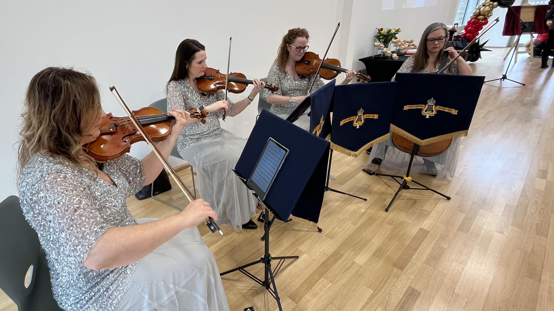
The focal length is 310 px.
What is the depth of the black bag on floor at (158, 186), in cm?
246.7
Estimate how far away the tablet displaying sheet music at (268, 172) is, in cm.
126.7
